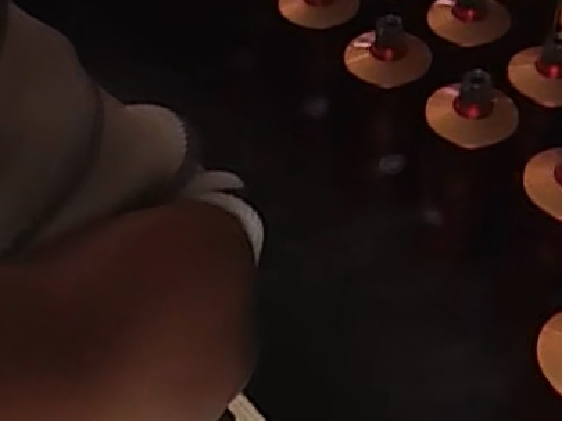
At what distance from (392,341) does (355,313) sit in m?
0.045

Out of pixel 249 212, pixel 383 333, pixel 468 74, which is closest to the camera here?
pixel 249 212

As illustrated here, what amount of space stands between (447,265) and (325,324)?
0.133 metres

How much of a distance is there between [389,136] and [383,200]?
0.064 meters

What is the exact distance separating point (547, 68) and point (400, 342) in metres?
0.287

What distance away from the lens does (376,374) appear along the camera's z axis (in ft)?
2.662

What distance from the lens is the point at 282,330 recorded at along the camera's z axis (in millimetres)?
862

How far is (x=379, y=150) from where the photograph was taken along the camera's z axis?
840 mm

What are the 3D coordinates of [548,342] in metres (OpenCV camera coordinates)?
(0.183, 0.091, 0.583)

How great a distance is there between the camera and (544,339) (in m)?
0.585

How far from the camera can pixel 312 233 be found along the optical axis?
88.6 centimetres

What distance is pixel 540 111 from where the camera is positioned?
2.457ft

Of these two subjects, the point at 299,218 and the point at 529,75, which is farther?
the point at 299,218

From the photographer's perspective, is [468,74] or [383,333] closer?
[468,74]

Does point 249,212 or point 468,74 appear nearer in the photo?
point 249,212

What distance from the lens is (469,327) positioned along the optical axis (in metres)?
0.786

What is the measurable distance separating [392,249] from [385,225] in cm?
2.6

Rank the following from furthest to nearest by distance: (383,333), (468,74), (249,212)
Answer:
1. (383,333)
2. (468,74)
3. (249,212)

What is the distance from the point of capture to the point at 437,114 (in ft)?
2.431

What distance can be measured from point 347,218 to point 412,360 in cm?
16.0

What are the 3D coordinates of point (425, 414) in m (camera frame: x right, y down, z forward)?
(0.113, 0.161, 0.676)

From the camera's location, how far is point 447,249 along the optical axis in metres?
0.812

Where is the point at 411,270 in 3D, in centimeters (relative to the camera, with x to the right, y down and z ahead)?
(12.6, 5.8, 82.9)
